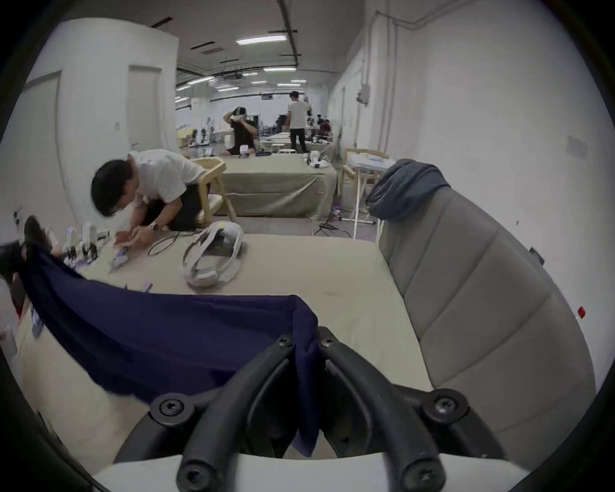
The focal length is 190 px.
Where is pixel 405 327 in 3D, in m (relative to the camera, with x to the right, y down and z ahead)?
(0.294, 0.243, 0.484)

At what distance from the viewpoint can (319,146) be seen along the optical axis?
4.435m

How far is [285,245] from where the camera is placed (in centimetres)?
78.8

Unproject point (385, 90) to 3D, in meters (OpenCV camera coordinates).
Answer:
(1.301, -2.601, 2.261)

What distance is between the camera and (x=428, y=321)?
395 millimetres

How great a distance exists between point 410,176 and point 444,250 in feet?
0.769

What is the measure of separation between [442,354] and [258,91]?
299.19 inches

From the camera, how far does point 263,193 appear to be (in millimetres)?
1773

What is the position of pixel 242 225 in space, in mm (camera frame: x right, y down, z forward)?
(-638, -205, 1774)

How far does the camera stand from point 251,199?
5.902 feet

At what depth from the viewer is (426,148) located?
6.996 ft

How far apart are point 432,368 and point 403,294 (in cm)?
25.7

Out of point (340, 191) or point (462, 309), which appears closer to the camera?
point (462, 309)

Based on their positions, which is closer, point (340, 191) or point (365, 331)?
point (365, 331)

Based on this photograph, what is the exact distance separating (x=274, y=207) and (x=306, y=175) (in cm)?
45.4

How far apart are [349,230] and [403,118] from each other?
7.840ft

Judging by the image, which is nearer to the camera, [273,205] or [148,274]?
[148,274]

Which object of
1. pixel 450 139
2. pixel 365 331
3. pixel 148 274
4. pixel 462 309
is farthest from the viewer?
pixel 450 139

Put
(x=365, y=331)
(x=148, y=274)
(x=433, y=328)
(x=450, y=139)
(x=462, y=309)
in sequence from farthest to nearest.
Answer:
(x=450, y=139)
(x=148, y=274)
(x=365, y=331)
(x=433, y=328)
(x=462, y=309)

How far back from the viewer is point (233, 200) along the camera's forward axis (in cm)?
177.8

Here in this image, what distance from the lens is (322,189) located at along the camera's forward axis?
1.793m

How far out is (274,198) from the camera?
1812 millimetres

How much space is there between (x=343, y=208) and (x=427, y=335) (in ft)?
6.338
